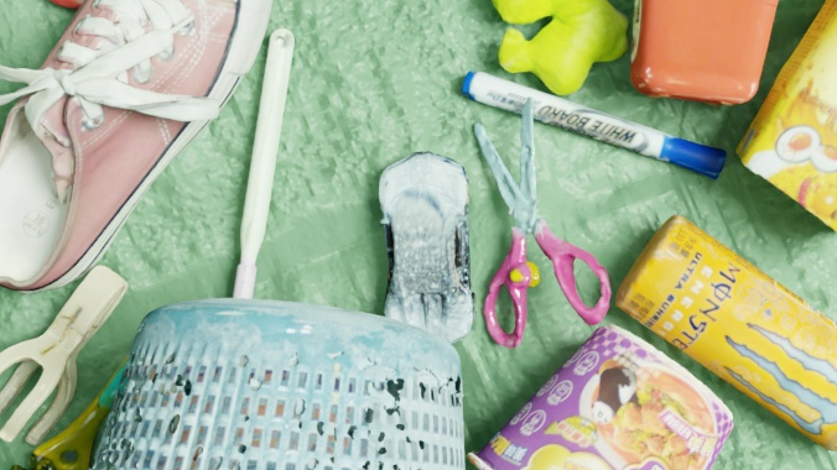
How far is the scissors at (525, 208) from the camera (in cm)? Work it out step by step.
Opposite edges: (528, 99), (591, 325)
True span across the line of sight ≈ 12.2 cm
Span in the image = √((591 − 528)² + (325 − 99)²) = 235 px
Focal length ≈ 1140 px
Depth = focal length × true span / span in the image = 1140 × 12.2 / 235 = 59.2 cm
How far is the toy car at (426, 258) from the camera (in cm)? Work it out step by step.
Opposite edges: (422, 151), (430, 332)
True span across the line of sight ≈ 9.6 cm
Span in the image = √((430 − 422)² + (332 − 151)²) = 181 px
Depth = focal length × true span / span in the image = 1140 × 9.6 / 181 = 60.5 cm
